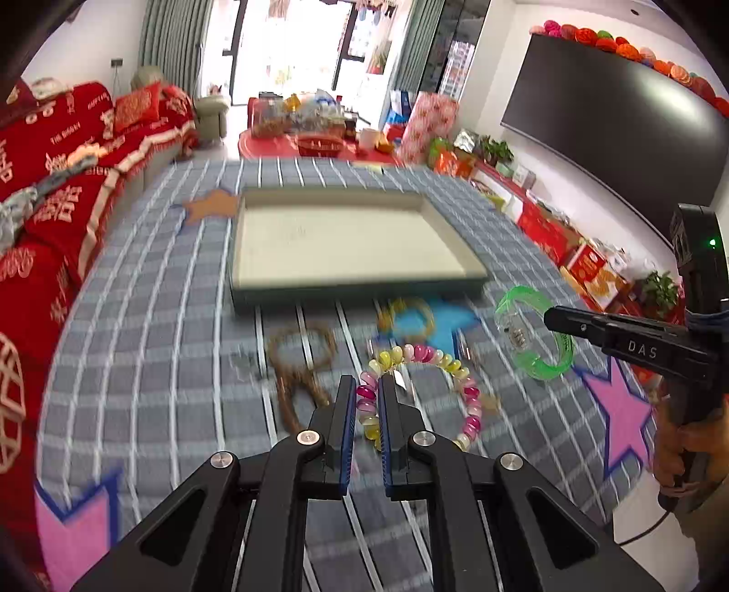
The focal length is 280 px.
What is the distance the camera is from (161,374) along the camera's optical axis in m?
0.184

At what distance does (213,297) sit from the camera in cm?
24.9

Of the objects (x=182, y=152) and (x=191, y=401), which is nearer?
(x=191, y=401)

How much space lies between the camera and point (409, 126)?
2292mm

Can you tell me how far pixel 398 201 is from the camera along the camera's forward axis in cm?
43.3

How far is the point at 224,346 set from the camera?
21.7cm

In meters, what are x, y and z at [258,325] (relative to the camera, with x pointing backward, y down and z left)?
(-0.239, 0.013, 0.098)

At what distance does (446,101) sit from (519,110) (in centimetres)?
71.4

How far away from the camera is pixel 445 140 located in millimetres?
2348

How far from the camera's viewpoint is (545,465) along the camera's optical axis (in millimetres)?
194

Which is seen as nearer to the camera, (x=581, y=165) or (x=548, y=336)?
(x=548, y=336)

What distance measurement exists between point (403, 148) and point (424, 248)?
256.0cm

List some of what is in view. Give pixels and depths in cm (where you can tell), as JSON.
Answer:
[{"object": "brown bead string", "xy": [296, 360]}, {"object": "shallow cream-lined tray", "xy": [356, 283], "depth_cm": 25.6}, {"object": "yellow bracelet", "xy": [406, 314]}]

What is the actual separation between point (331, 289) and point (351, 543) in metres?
0.209

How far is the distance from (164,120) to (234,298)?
2044mm

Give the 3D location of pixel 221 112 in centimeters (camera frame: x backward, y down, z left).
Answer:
(-172.1, -171.8, 126.2)

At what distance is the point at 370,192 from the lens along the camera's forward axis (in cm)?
41.0

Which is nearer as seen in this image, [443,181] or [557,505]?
[557,505]
